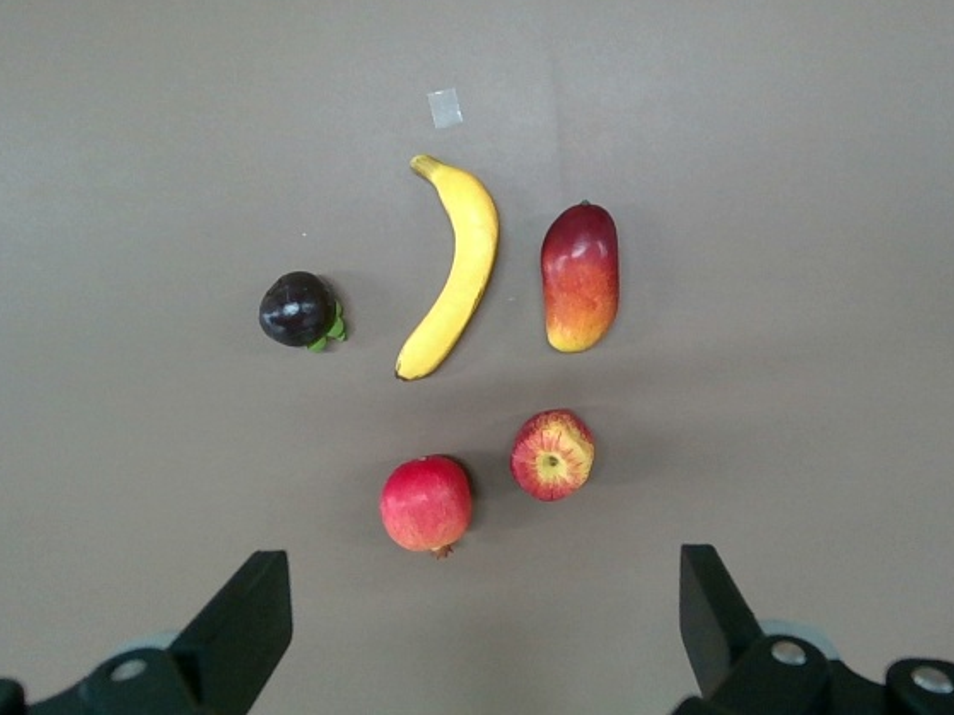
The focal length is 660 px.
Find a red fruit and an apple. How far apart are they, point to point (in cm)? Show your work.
Red fruit: pixel (425, 494), depth: about 54.1 cm
Apple: pixel (553, 442), depth: about 53.6 cm
Difference across the image: about 11.3 cm
Depth difference = 54.1 - 53.6 = 0.5 cm
Total distance = sqrt(difference across the image^2 + depth difference^2) = sqrt(11.3^2 + 0.5^2) = 11.3 cm
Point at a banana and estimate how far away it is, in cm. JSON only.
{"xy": [466, 202], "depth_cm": 53.5}
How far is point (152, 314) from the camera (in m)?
0.583
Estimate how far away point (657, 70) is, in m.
0.542
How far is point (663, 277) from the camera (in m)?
0.568
